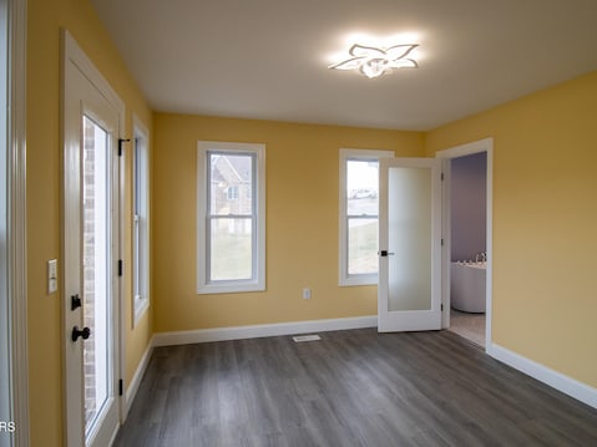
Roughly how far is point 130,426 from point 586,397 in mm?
3395

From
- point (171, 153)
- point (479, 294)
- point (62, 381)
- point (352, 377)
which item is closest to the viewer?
point (62, 381)

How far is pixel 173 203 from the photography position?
4.22m

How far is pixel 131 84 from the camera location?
310 cm

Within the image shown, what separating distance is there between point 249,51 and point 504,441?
3077mm

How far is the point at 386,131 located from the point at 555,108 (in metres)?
2.08

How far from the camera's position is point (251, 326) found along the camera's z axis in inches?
174

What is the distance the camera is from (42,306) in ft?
4.75

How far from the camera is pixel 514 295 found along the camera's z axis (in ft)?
11.6

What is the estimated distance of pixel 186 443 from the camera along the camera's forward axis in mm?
2406

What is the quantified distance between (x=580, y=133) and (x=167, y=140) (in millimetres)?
3922

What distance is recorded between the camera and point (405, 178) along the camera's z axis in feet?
15.1

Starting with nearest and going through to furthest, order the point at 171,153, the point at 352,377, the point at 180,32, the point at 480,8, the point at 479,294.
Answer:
the point at 480,8 < the point at 180,32 < the point at 352,377 < the point at 171,153 < the point at 479,294

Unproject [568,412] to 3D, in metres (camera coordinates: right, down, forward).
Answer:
(2.02, 1.41, 2.68)

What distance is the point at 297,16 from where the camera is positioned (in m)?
2.10

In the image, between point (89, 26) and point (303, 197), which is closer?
point (89, 26)

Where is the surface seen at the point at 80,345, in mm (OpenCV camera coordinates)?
(-1038, 584, 1846)

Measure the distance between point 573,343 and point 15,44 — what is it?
152 inches

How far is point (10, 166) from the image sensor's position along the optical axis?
3.79ft

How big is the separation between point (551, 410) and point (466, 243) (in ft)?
12.4

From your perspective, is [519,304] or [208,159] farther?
[208,159]

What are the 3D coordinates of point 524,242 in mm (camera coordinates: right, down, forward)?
(2145, 177, 3437)

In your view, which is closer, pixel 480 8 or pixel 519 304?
pixel 480 8
